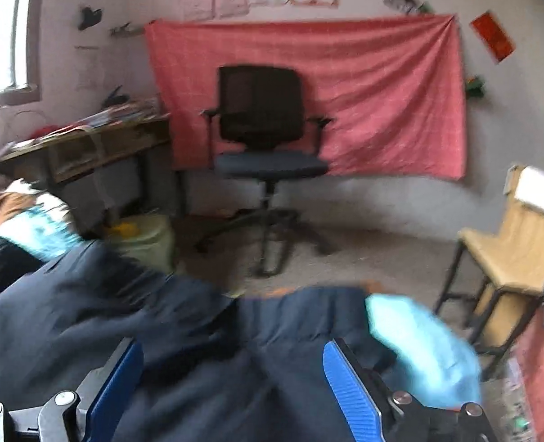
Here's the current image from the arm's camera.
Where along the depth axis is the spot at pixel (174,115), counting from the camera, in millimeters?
1512 mm.
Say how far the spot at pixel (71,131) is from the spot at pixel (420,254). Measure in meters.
1.814 m.
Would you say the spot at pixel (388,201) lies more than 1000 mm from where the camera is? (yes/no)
Yes.
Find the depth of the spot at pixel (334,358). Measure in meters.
0.099 m.
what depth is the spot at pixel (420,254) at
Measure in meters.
1.493 m.
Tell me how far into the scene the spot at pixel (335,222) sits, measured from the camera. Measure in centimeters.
176.1 cm.
